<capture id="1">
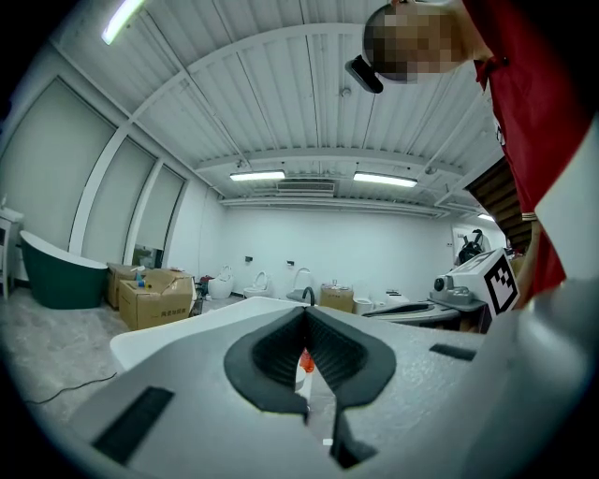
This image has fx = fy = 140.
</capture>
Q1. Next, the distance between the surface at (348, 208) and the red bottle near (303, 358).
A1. Roughly 12 ft.

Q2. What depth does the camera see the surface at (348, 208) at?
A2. Roughly 12 ft.

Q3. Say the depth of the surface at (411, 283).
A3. Roughly 10 ft.

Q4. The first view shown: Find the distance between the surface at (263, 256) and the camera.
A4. Roughly 12 ft.

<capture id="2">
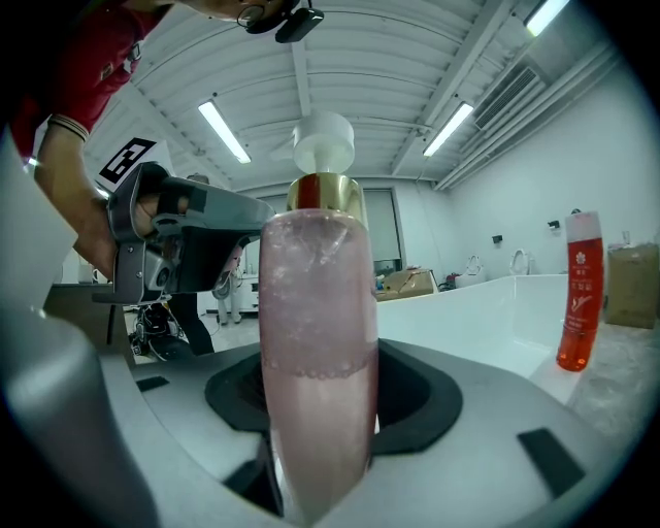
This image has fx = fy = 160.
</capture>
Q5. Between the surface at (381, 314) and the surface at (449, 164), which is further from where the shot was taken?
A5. The surface at (449, 164).

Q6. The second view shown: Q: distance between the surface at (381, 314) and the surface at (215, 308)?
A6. Roughly 12 ft.

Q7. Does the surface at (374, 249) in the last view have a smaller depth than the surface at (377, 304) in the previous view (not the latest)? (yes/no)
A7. No.

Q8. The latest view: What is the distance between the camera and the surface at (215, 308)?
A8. Roughly 10 ft.

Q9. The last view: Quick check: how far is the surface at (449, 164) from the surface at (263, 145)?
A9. Roughly 13 ft.

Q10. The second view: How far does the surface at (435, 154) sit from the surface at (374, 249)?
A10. Roughly 8 ft.

